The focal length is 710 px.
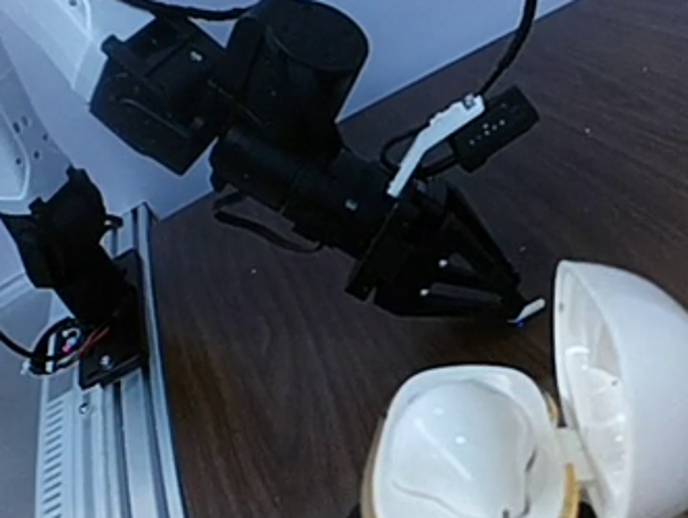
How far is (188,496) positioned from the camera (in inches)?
17.40

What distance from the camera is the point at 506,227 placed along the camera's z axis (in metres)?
0.522

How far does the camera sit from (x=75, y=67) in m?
0.399

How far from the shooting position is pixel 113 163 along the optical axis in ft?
2.660

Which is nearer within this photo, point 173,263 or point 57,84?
point 173,263

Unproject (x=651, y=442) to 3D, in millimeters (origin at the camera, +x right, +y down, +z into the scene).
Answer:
(37, 23, 79)

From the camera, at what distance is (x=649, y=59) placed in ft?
2.047

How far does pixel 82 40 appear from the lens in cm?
38.7

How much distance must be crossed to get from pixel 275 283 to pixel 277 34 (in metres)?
0.277

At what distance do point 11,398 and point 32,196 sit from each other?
20.8 centimetres

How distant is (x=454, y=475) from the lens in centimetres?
7.0

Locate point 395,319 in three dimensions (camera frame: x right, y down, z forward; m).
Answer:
(0.036, 0.042, 0.496)

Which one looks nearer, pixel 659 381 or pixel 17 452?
pixel 659 381

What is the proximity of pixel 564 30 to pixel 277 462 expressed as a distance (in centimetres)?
58.3

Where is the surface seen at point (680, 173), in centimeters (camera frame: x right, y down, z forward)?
(24.9, -6.0, 47.8)

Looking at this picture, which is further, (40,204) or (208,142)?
(40,204)

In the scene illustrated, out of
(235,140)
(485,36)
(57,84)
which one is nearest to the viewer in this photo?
(235,140)

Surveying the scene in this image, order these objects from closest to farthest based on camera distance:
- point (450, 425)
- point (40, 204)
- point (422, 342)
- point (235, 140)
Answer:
point (450, 425) < point (235, 140) < point (422, 342) < point (40, 204)

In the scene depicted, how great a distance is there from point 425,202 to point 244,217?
1.143 feet

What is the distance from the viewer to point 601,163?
52.9 cm

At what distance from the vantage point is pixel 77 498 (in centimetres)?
47.9

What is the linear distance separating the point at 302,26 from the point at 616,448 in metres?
0.322

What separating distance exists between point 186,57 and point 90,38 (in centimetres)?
5.9
